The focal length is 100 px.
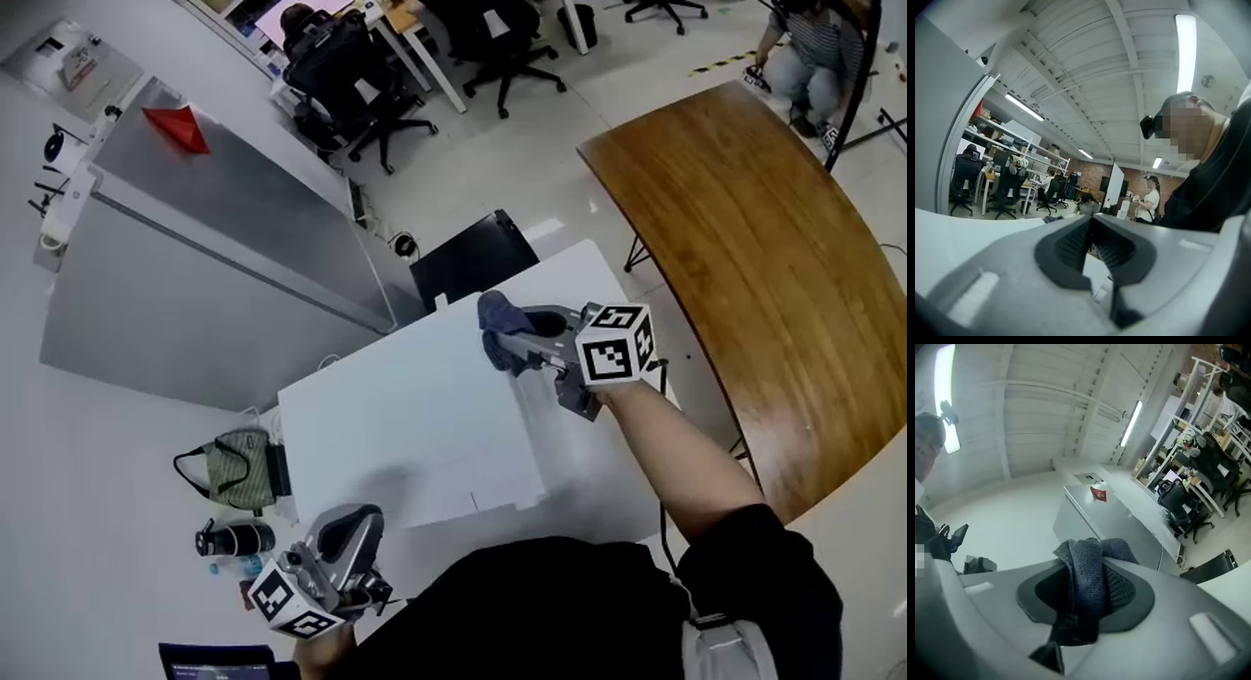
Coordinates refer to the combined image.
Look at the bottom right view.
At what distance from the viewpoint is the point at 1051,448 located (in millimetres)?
1552

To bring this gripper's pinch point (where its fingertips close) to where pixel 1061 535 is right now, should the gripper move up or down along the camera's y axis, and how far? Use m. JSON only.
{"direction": "down", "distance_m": 0.151}

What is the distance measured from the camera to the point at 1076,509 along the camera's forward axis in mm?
610

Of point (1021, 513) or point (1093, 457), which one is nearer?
point (1021, 513)

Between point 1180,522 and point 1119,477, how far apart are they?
5.473 ft

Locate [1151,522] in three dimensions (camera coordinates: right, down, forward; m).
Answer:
(1.143, 0.188, 1.460)

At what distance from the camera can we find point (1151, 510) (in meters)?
1.716

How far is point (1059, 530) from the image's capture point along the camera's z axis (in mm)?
850

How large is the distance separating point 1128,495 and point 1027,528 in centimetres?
178.8

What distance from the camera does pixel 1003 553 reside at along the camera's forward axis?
30.62 inches

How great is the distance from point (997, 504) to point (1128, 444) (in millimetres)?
3373

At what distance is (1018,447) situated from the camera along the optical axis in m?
1.213

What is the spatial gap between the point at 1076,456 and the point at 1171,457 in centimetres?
202.6

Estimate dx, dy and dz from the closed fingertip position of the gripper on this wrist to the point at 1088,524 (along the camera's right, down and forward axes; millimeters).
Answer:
(33, 19, 456)

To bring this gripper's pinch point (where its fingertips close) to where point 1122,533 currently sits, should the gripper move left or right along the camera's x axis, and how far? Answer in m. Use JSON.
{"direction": "right", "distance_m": 0.232}

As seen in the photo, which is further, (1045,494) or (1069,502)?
(1045,494)

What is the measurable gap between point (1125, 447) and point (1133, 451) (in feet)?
0.977

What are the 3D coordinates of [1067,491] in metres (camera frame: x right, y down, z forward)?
(-0.100, -0.133, 0.626)

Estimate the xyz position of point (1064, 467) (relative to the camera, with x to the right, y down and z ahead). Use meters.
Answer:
(-0.314, -0.730, 1.544)

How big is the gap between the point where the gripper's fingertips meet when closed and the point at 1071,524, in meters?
0.587

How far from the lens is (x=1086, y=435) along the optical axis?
153.6 cm

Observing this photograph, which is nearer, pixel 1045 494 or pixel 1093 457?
pixel 1045 494

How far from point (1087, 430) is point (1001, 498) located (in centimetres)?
174.9

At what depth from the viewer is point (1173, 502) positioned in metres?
1.090

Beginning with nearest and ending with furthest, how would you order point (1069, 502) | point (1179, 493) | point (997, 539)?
1. point (1069, 502)
2. point (997, 539)
3. point (1179, 493)

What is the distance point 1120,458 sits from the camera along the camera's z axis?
2.687 m

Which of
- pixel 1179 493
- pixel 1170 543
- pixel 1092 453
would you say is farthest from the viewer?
pixel 1092 453
